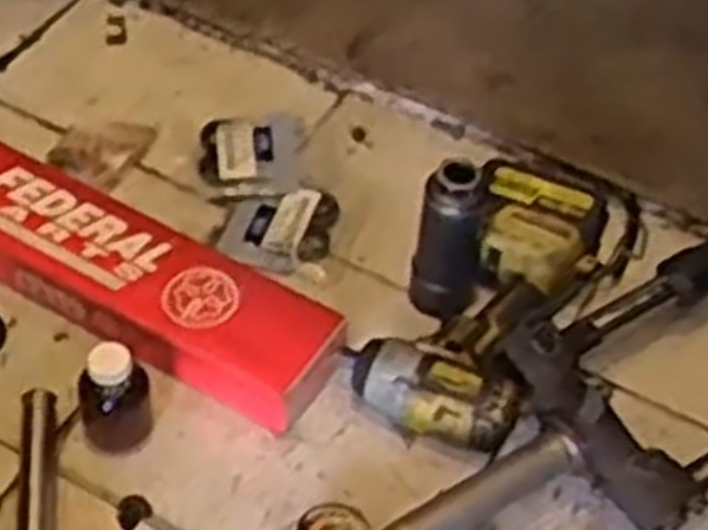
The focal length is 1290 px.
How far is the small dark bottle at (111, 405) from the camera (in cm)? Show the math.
Edges: (108, 341), (118, 455)
True size ≈ 8.5 cm
Size in the image = sqrt((118 - 108)^2 + (455 - 341)^2) = 114 px
Distance from the camera = focal length * true size / size in the image = 1290 * 8.5 / 114 = 96.2 cm
